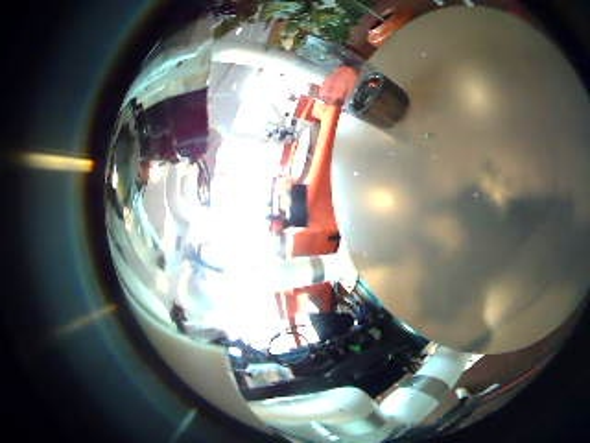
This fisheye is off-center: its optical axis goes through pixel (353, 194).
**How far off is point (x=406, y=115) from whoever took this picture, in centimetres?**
27.4

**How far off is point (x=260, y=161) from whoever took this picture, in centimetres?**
419.1

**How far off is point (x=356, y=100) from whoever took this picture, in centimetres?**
29.0

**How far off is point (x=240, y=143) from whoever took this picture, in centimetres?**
367.8

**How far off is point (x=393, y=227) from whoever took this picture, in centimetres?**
27.9

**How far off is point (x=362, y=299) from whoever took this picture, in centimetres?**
42.6

